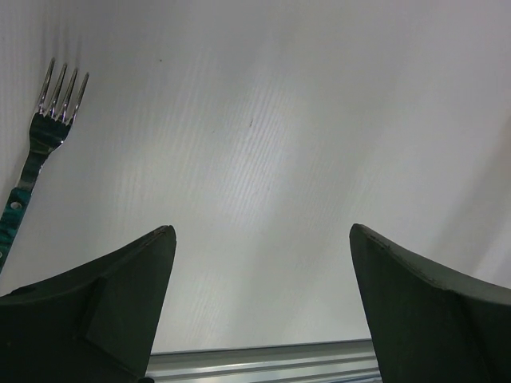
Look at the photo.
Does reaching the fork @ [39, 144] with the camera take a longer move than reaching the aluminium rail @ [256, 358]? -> no
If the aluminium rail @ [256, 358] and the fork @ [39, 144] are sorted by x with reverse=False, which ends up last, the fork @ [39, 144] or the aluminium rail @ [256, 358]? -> the aluminium rail
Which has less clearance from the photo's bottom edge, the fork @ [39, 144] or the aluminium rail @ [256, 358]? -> the aluminium rail
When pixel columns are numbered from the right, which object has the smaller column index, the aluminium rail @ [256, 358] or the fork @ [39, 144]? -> the aluminium rail
